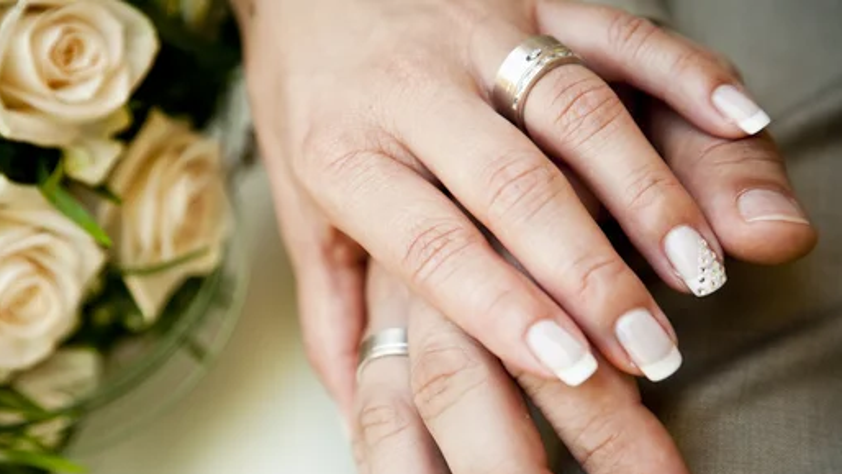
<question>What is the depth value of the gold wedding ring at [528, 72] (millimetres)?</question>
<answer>About 332 millimetres.</answer>
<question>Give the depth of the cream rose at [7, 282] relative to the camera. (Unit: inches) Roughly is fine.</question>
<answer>About 13 inches.</answer>
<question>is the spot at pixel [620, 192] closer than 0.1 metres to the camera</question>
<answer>Nope.</answer>
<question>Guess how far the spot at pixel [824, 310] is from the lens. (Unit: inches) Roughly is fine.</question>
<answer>About 13 inches.</answer>
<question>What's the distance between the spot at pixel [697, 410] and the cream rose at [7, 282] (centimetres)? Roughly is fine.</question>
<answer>About 17 centimetres.</answer>
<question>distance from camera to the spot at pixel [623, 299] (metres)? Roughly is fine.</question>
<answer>About 0.30 metres.</answer>
